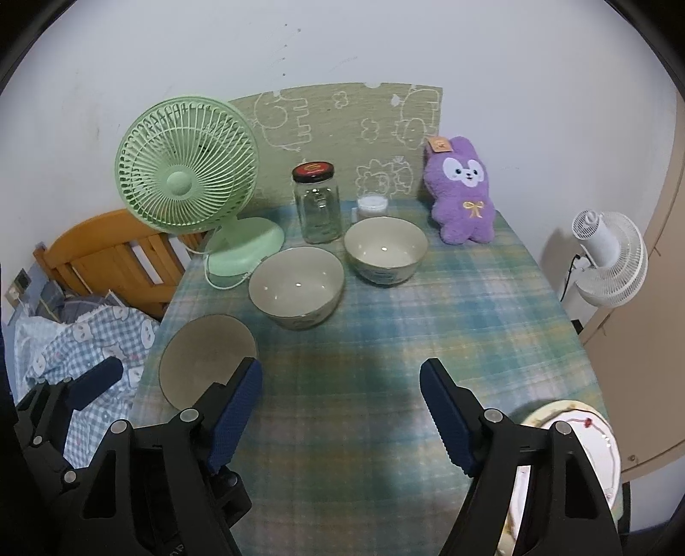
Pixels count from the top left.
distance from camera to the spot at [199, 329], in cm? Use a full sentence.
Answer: The camera is separated from the spot at [199, 329] by 28.9 centimetres.
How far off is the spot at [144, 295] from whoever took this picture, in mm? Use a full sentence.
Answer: Measured from the camera, the spot at [144, 295] is 734 millimetres away.
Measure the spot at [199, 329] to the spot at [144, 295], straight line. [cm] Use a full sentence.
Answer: Between the spot at [199, 329] and the spot at [144, 295], the distance is 68.1 centimetres.
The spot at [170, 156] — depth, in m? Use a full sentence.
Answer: The estimated depth of the spot at [170, 156] from the camera is 0.245 metres.
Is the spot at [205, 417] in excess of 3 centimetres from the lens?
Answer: Yes.
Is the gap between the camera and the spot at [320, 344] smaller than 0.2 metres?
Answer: No.
